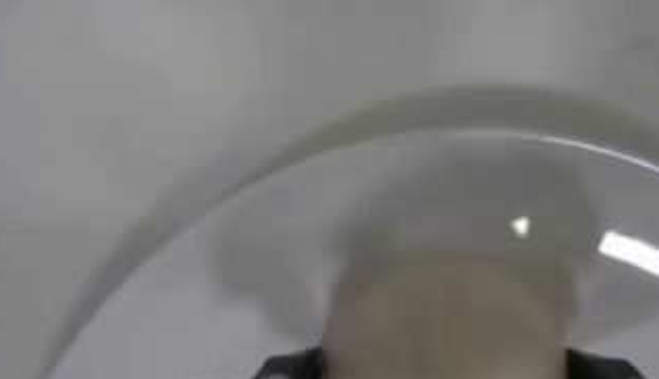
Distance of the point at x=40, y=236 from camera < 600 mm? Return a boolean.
true
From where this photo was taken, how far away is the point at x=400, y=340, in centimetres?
about 25 cm
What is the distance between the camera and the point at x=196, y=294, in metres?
about 0.23 m
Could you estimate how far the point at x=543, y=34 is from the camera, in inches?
about 10 in
